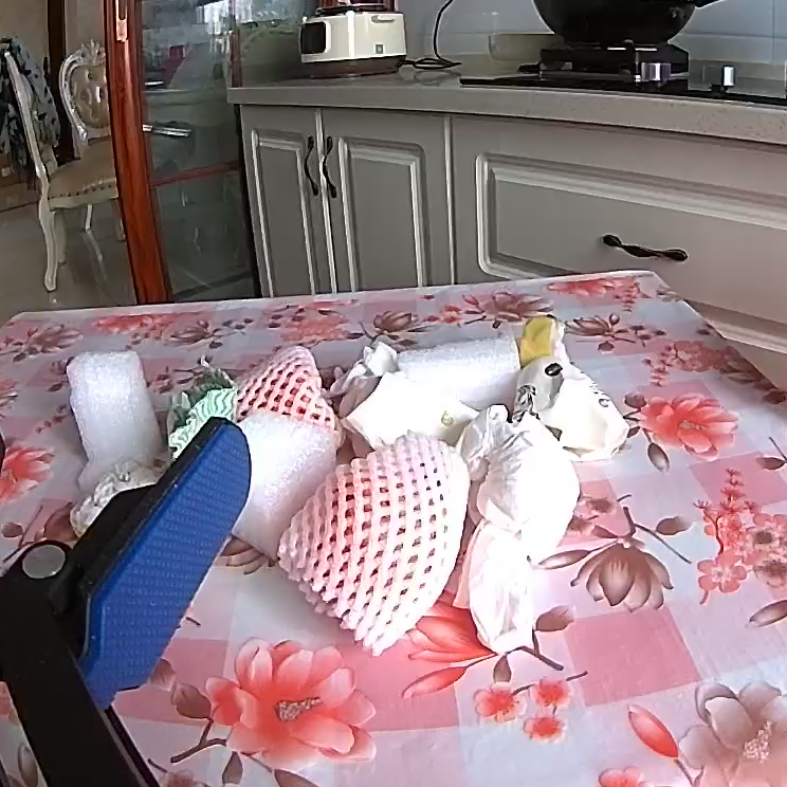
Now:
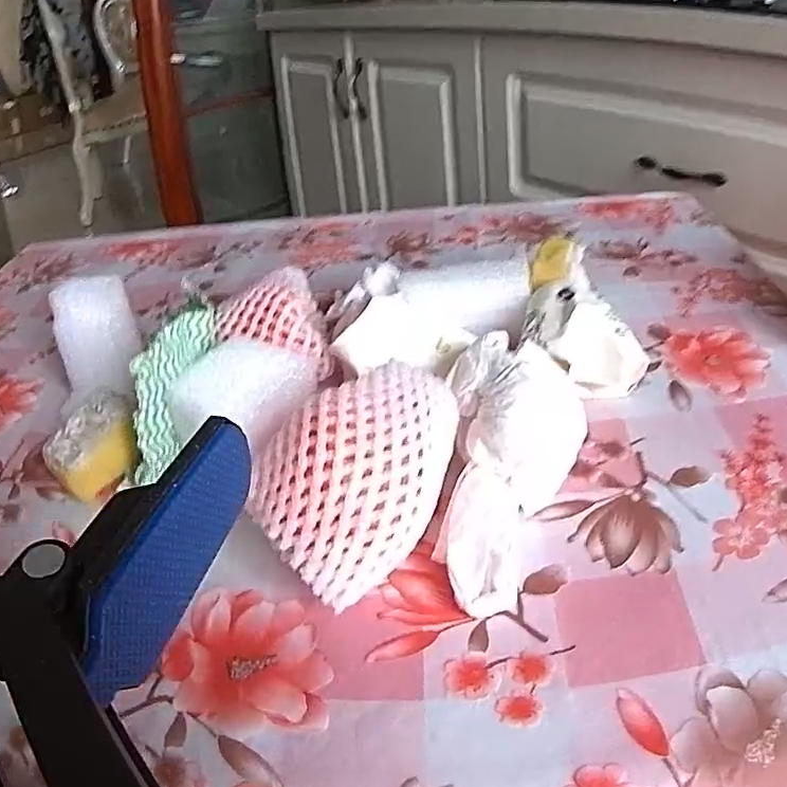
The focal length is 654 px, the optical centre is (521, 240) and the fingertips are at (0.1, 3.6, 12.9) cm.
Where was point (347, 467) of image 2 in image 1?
[383, 526]
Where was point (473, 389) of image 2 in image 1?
[481, 456]
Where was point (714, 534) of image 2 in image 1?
[698, 573]
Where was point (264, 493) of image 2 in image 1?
[305, 551]
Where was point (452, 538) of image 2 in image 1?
[473, 586]
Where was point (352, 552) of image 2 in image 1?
[390, 600]
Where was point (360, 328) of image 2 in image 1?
[368, 403]
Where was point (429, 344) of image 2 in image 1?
[435, 417]
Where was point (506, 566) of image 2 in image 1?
[522, 607]
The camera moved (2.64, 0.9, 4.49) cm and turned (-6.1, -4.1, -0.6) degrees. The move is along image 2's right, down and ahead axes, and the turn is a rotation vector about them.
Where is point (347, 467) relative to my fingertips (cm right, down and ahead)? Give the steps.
Same point in image 1: (383, 526)
Lens distortion: large, but it mostly cancels out here
Corrected for the turn = (383, 526) rotated by (6.1, 4.1, 0.6) degrees = (433, 442)
Parallax in x = 433 − 347 = 86 px
Pixels from centre = 433 − 521 = -88 px
Depth = (focal length × move right − pixels from centre × move ahead) ÷ parallax = (654 × 2.64 − (-88) × 4.49) ÷ 86 = (1726.56 − (-395.12)) ÷ 86 = 2121.68 ÷ 86 = 24.7 cm
Right of the camera ≈ -7.1 cm
Down from the camera ≈ 9.2 cm
From the fingertips = (right, down, depth) − fingertips = (-7.1, 9.2, 24.7) − (0.1, 3.6, 12.9) = (-7.2, 5.6, 11.8) cm
Between the fingers? no
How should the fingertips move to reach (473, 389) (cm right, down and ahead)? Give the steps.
Same point in image 1: (481, 456)
Lens distortion: small
Corrected for the turn = (481, 456) rotated by (6.1, 4.1, 0.6) degrees = (527, 381)
Parallax in x = 527 − 473 = 54 px
Pixels from centre = 527 − 521 = 6 px
Depth = (focal length × move right − pixels from centre × move ahead) ÷ parallax = (654 × 2.64 − 6 × 4.49) ÷ 54 = (1726.56 − 26.94) ÷ 54 = 1699.62 ÷ 54 = 31.5 cm
Right of the camera ≈ -2.4 cm
Down from the camera ≈ 7.3 cm
From the fingertips = (right, down, depth) − fingertips = (-2.4, 7.3, 31.5) − (0.1, 3.6, 12.9) = (-2.5, 3.7, 18.6) cm
Between the fingers? no
